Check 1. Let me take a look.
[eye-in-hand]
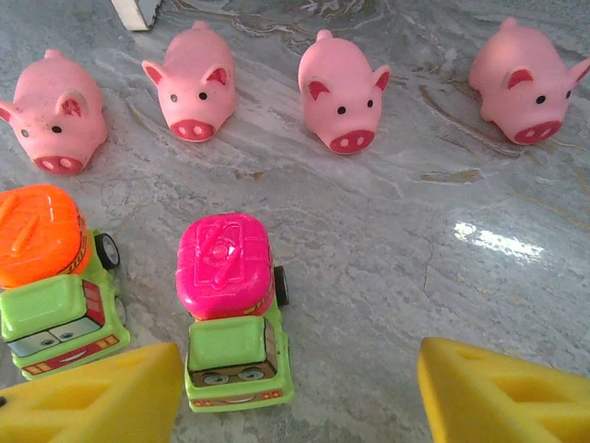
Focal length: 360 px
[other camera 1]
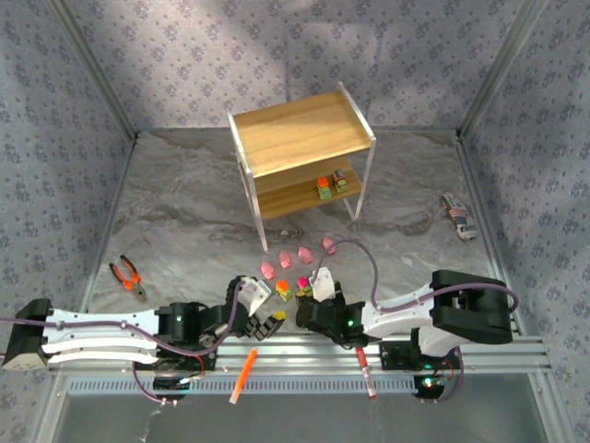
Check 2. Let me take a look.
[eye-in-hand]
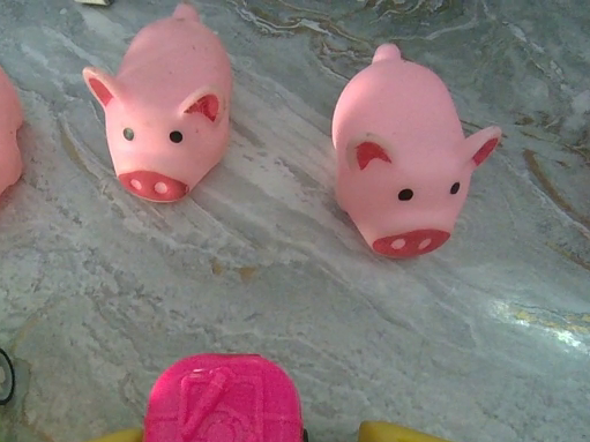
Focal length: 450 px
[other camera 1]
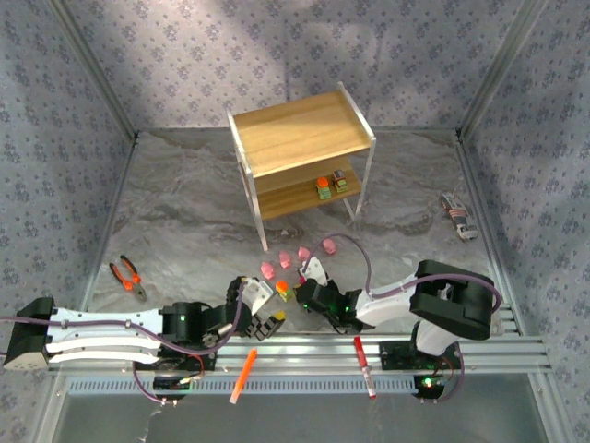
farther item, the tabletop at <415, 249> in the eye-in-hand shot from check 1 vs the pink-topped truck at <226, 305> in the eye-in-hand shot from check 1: tabletop
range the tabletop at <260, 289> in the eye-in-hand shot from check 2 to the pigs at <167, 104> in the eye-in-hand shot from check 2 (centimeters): 4.8
